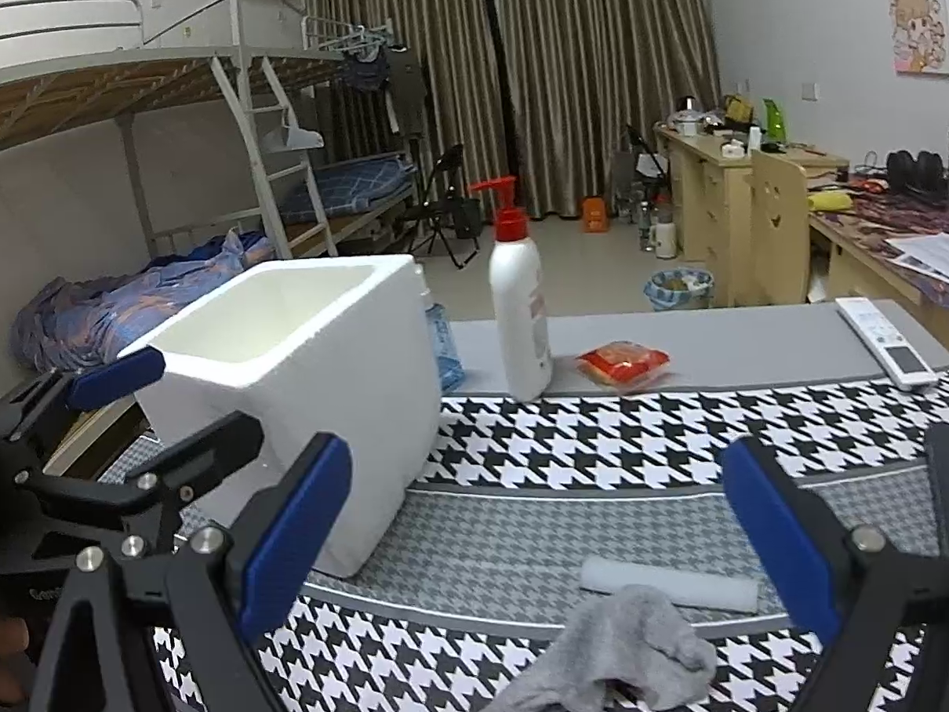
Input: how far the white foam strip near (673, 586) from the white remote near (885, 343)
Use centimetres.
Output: It's about 35.3 cm.
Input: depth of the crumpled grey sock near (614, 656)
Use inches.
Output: I'd say 7.0 in.
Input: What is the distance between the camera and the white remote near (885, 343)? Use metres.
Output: Roughly 0.404 m.
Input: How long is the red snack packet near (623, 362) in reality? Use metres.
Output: Estimated 0.080 m.
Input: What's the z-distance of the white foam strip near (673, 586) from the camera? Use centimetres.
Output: Estimated at 23.4 cm.
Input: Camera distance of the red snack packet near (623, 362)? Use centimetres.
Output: Around 43.7 cm.
